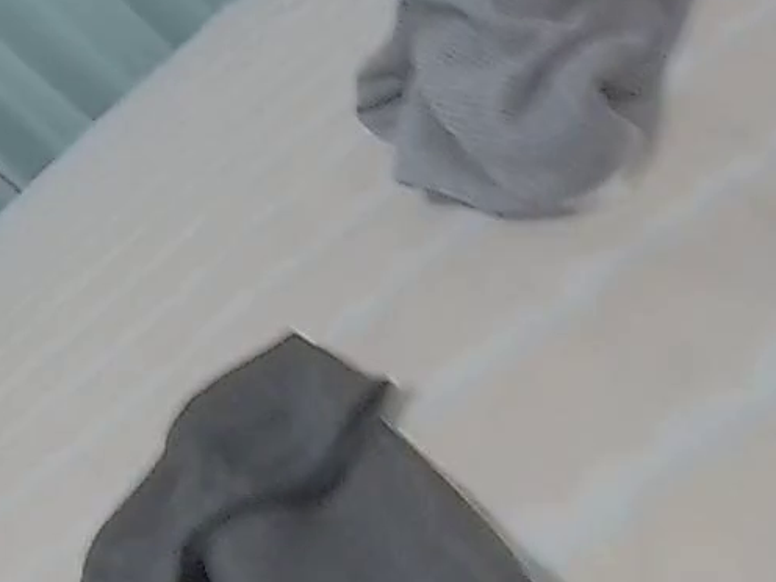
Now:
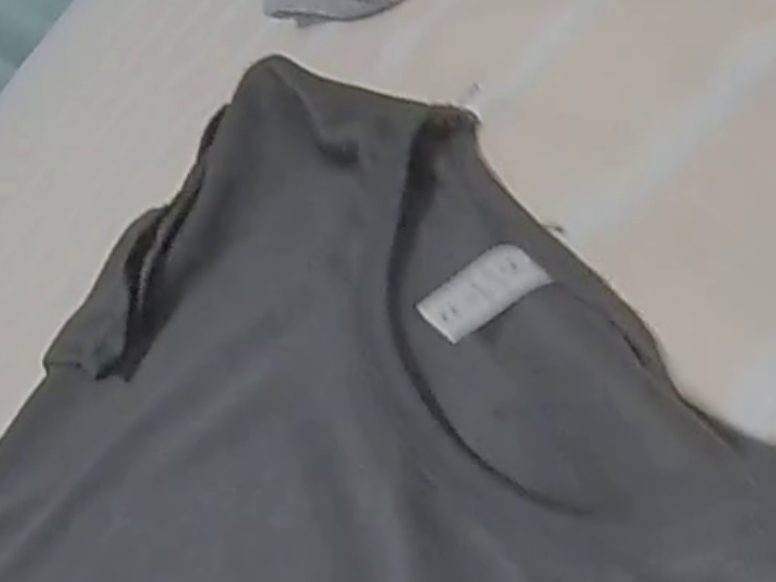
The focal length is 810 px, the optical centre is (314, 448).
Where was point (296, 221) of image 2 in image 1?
[416, 508]
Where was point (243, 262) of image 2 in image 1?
[337, 541]
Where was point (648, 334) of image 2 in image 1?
out of view
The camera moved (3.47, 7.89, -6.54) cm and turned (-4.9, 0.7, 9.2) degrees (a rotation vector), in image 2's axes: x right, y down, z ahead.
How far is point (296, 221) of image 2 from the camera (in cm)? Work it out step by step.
Same point in image 1: (416, 508)
Lens distortion: small
Without the rotation = (416, 508) rotated by (4.9, -0.7, -9.2) degrees = (409, 423)
Parallax in y = 423 - 221 = 202 px
Pixels from centre = 423 - 448 = -25 px
Depth = (focal length * move down - pixels from centre * move ahead) / parallax = (810 * 7.89 - (-25) * (-6.54)) / 202 = (6390.9 - 163.5) / 202 = 6227.4 / 202 = 30.8 cm
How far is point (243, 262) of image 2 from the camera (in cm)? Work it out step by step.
Same point in image 1: (337, 541)
Lens distortion: small
Without the rotation = (337, 541) rotated by (4.9, -0.7, -9.2) degrees = (336, 468)
Parallax in y = 468 - 262 = 206 px
Pixels from centre = 468 - 448 = 20 px
Depth = (focal length * move down - pixels from centre * move ahead) / parallax = (810 * 7.89 - 20 * (-6.54)) / 206 = (6390.9 - (-130.8)) / 206 = 6521.7 / 206 = 31.7 cm
